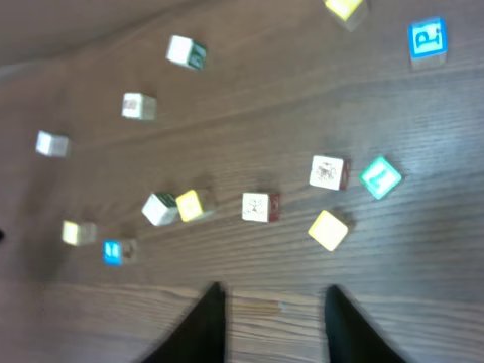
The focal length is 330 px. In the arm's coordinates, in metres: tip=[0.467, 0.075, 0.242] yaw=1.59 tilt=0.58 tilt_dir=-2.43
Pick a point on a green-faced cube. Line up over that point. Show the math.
Green-faced cube: pixel (381, 176)
Where the gripper would land: (380, 217)
Error right in the image ≈ 0.004 m
Error up in the image ≈ 0.040 m
Image right, in the arm's axes = (cos(yaw), sin(yaw)) = (cos(1.59), sin(1.59)) = (-0.019, 1.000)
Image up, in the arm's axes = (-sin(yaw), cos(yaw)) = (-1.000, -0.019)
Move = error right * image right + error up * image up = 0.004 * (-0.019, 1.000) + 0.040 * (-1.000, -0.019) = (-0.040, 0.003) m
New position = tip + move = (0.467, 0.075) + (-0.040, 0.003) = (0.427, 0.078) m
Length of the move = sqrt((-0.040)^2 + 0.003^2) = 0.040 m
Lined up before the move (within 0.02 m)? 0.040 >= 0.02, so no
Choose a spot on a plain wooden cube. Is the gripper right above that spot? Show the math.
Plain wooden cube: pixel (260, 203)
Where the gripper would land: (380, 217)
Error right in the image ≈ -0.122 m
Error up in the image ≈ 0.011 m
Image right, in the arm's axes = (cos(yaw), sin(yaw)) = (cos(1.59), sin(1.59)) = (-0.019, 1.000)
Image up, in the arm's axes = (-sin(yaw), cos(yaw)) = (-1.000, -0.019)
Move = error right * image right + error up * image up = -0.122 * (-0.019, 1.000) + 0.011 * (-1.000, -0.019) = (-0.009, -0.122) m
New position = tip + move = (0.467, 0.075) + (-0.009, -0.122) = (0.458, -0.047) m
Length of the move = sqrt((-0.009)^2 + (-0.122)^2) = 0.122 m
Lined up (within 0.02 m)? 0.122 >= 0.02, so no
